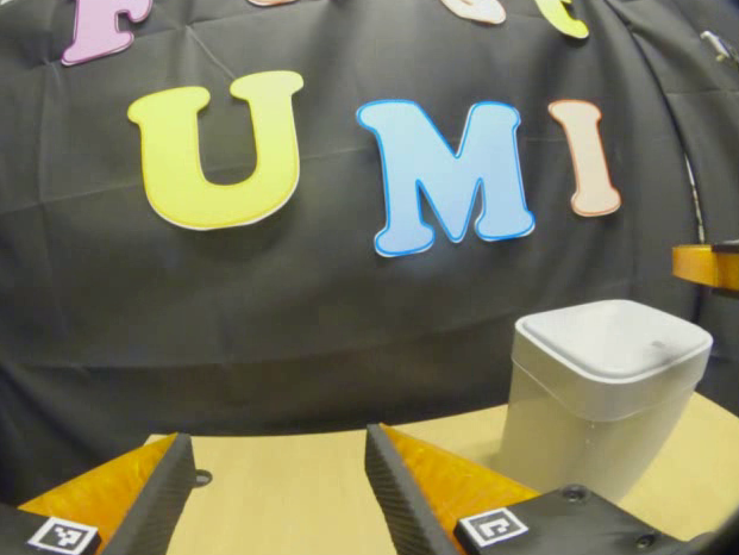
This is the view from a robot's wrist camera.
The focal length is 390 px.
Q1. From where the camera is, is pixel (215, 279) the more distant one compared to the wooden table at (262, 521)? True or false?
A1. true

Q2. In this image, is pixel (264, 74) over 70 inches away from the camera? True or false?
A2. false

Q3. What depth does the camera see pixel (104, 49) at, in inches?
A3. 22.9 inches

Q4. Along the viewing direction, how far away is pixel (151, 268), in inches?
A4. 26.7 inches

Q5. How far away from the viewer does pixel (527, 351) sit, in inches?
A5. 17.6 inches

Q6. From the camera, how far is pixel (431, 386), in inches?
A6. 34.2 inches

Q7. Guess how far pixel (326, 307) is from the lens. Answer in inches.
A7. 30.6 inches

